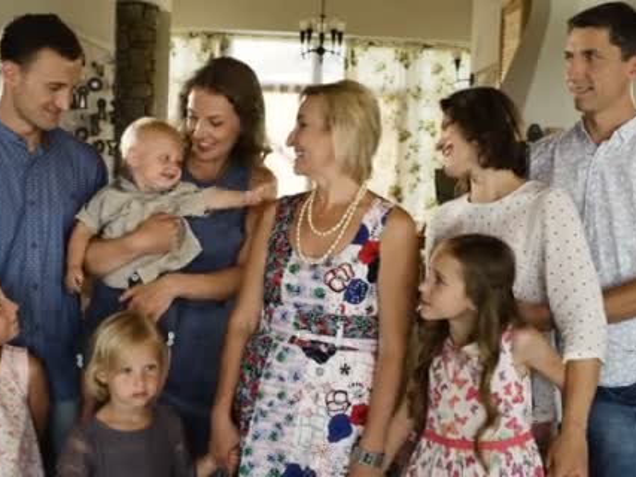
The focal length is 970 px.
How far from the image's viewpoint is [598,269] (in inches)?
87.5

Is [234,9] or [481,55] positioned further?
[234,9]

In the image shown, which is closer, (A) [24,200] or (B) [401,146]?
(A) [24,200]

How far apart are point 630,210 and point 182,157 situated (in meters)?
1.05

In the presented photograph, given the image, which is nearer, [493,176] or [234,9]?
[493,176]

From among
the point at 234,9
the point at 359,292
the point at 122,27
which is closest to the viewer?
the point at 359,292

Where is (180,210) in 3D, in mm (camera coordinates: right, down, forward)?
(-328, -66, 2326)

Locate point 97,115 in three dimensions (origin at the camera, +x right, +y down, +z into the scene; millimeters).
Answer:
(-1504, -838, 6623)

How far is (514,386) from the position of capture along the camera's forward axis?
1928 mm

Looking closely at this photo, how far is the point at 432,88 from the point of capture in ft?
35.2

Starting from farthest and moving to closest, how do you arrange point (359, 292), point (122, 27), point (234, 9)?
point (234, 9)
point (122, 27)
point (359, 292)

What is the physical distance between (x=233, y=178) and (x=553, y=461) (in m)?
1.04

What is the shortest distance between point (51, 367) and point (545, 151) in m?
1.32

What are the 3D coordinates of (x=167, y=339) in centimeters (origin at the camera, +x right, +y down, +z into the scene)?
(-37, 25, 237)

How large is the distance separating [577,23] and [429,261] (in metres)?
0.70

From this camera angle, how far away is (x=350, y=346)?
2034 mm

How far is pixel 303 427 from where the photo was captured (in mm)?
2029

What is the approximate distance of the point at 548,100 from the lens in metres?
5.56

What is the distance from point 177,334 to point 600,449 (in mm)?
1032

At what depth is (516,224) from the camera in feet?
6.51

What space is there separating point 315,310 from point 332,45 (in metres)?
7.67

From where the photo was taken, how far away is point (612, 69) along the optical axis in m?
2.21

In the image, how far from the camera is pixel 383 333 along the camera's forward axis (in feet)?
6.60
